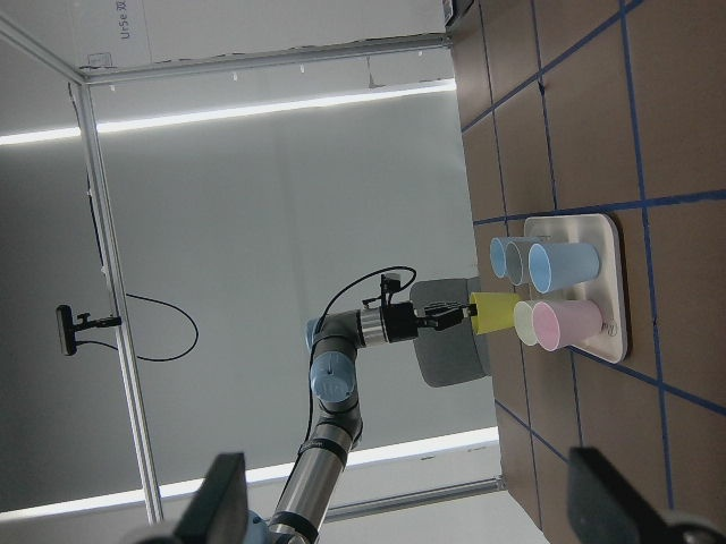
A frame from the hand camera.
The range from the camera to the spot at pixel (286, 172) is 2.4m.
From the look of it, the spot at pixel (162, 235) is 2.4m from the camera.
For the spot at pixel (436, 351) versus the spot at pixel (225, 243), closer to the camera is the spot at pixel (436, 351).
